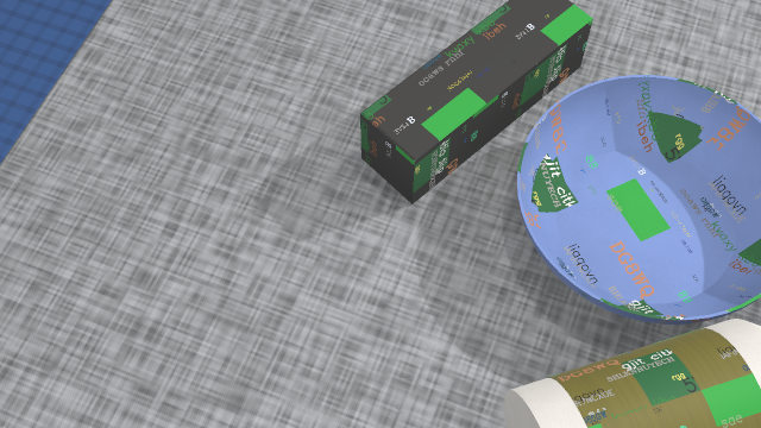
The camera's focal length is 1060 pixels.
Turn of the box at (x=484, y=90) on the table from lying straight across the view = 43°
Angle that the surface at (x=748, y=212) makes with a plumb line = 46°
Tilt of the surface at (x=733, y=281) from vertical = 47°
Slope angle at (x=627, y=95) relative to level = 64°
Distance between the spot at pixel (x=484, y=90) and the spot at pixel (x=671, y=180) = 9.6 cm
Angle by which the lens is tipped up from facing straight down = 30°
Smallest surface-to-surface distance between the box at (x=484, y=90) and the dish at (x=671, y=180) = 1.8 cm
